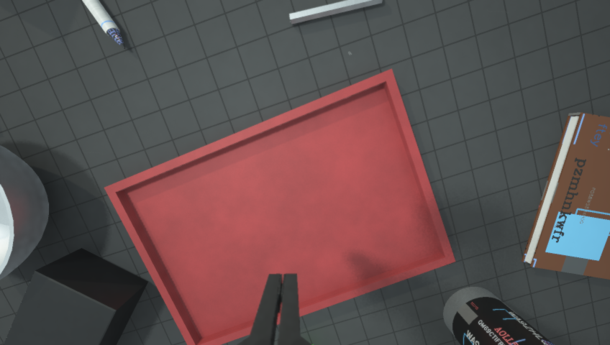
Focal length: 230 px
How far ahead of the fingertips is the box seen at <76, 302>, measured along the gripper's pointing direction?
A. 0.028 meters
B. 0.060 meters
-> B. 0.060 meters
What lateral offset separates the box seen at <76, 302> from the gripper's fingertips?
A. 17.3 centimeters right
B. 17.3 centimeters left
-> B. 17.3 centimeters left
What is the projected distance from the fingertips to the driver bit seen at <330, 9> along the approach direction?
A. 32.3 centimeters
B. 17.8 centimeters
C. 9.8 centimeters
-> C. 9.8 centimeters
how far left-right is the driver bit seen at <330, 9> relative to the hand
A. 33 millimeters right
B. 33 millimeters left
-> A. 33 millimeters right
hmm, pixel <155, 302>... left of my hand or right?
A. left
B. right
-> A. left
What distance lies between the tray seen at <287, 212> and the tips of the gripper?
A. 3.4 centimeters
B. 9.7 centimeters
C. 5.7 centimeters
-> B. 9.7 centimeters
